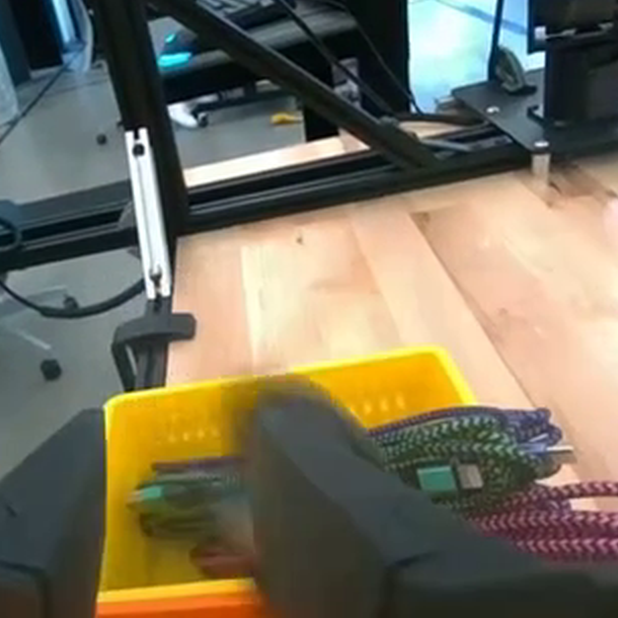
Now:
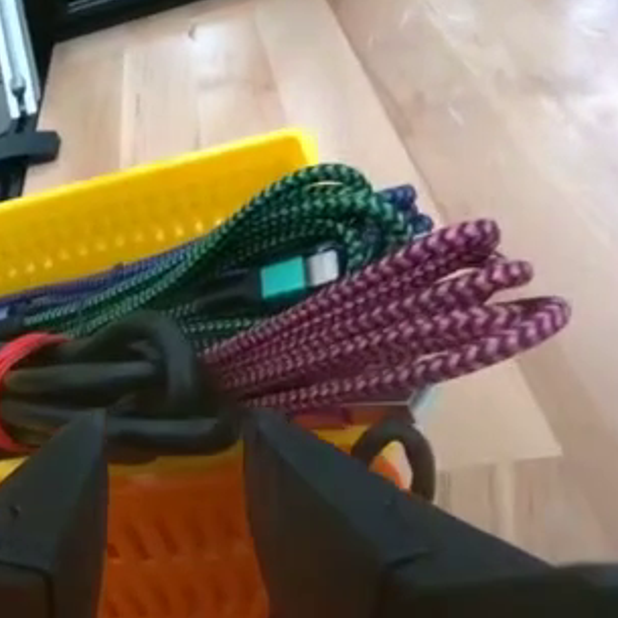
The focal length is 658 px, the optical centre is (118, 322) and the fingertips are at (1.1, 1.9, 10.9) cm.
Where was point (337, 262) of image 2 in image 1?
[479, 473]
